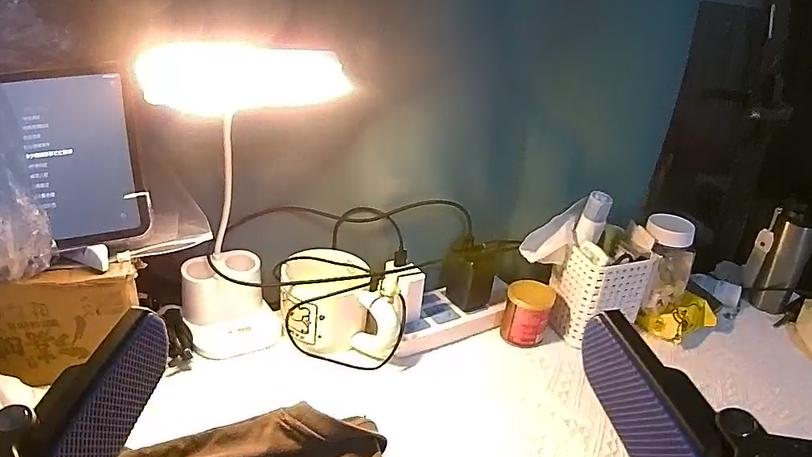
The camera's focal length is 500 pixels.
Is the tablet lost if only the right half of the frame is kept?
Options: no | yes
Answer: yes
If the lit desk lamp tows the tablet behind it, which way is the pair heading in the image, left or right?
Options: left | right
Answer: right
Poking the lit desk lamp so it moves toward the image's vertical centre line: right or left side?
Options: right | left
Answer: left
